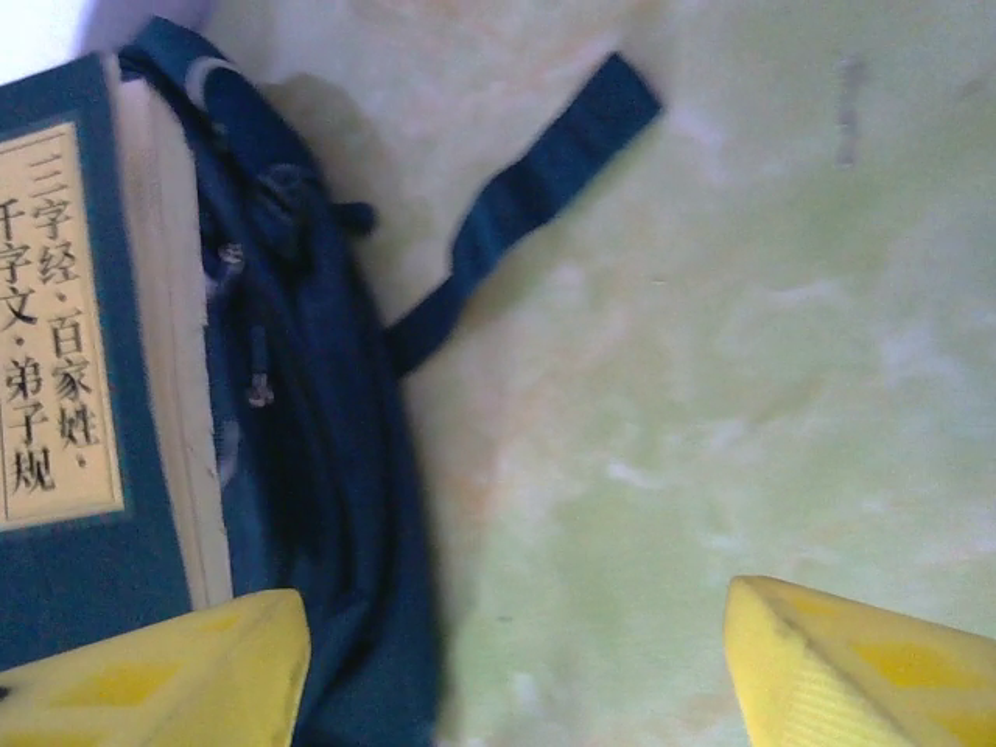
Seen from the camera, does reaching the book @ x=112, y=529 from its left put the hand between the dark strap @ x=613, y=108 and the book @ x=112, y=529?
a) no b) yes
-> a
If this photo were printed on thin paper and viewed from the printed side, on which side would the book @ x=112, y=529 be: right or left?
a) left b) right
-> a
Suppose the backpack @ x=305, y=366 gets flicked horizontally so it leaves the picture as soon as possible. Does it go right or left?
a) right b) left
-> b
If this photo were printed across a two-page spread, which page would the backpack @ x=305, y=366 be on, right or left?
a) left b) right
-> a
